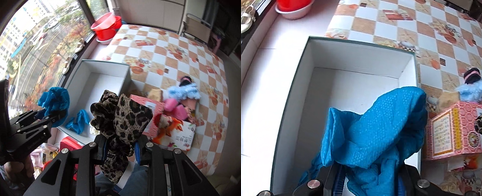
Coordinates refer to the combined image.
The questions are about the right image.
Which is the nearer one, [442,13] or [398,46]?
[398,46]

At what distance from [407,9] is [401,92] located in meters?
0.549

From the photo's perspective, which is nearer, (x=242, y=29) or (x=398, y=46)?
(x=398, y=46)

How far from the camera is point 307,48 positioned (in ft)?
0.924

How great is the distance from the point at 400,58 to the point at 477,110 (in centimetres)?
17.6

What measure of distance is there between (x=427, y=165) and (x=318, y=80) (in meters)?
0.296

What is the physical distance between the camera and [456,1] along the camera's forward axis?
1.118 meters

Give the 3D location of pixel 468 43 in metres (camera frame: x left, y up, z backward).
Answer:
(-0.389, 0.208, -0.502)

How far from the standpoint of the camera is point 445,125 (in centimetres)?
23.4

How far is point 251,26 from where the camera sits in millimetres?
871

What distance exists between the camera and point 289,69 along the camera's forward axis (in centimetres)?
99.3

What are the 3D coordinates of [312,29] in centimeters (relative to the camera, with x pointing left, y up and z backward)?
(37.5, 52.1, -115.6)

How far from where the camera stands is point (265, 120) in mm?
835

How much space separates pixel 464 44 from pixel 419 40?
0.199 metres

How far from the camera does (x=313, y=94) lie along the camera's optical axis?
34.1cm

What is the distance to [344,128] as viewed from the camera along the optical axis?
0.093 meters

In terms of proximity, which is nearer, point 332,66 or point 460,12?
point 332,66
